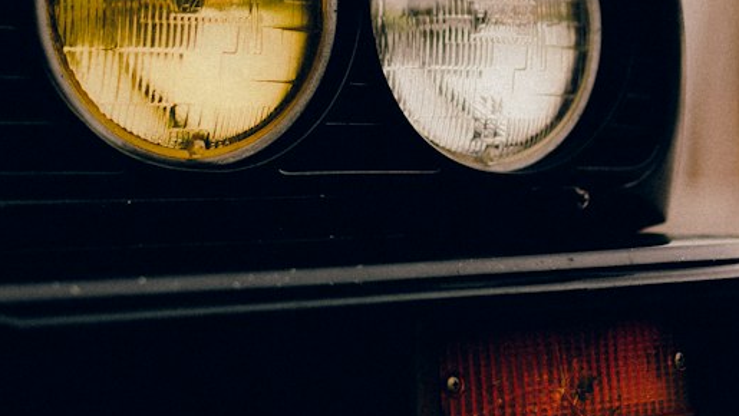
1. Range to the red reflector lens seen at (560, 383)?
963 mm
